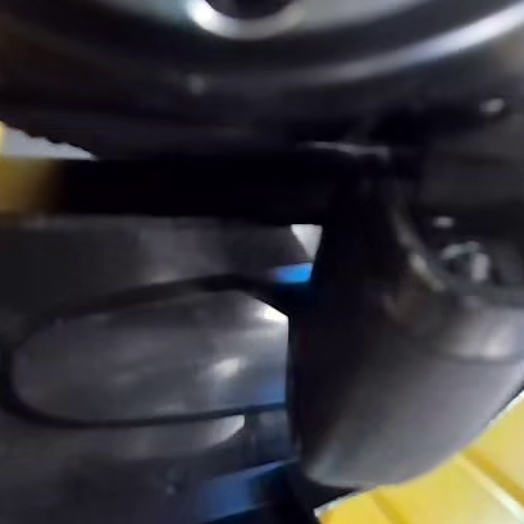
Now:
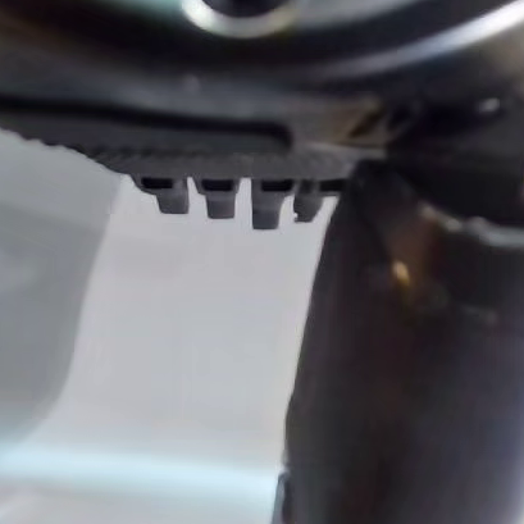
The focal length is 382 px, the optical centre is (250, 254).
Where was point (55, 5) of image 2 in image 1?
on the gripper
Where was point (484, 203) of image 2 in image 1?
on the gripper
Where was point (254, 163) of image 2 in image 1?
on the gripper
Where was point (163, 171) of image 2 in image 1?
on the gripper
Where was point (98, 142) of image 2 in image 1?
on the gripper
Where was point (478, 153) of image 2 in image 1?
on the gripper
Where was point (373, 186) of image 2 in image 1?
on the gripper
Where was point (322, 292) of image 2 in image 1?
on the gripper
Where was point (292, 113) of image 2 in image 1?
on the gripper
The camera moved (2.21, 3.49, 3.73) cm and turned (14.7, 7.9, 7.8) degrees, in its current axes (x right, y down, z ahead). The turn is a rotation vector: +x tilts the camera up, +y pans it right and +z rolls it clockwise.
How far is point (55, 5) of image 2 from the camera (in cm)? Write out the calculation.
Same point in image 1: it moves with the camera, so can't triangulate
Depth by eye ≈ 4.3 cm
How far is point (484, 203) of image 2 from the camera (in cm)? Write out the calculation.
Same point in image 1: it moves with the camera, so can't triangulate
Depth by eye ≈ 4.8 cm
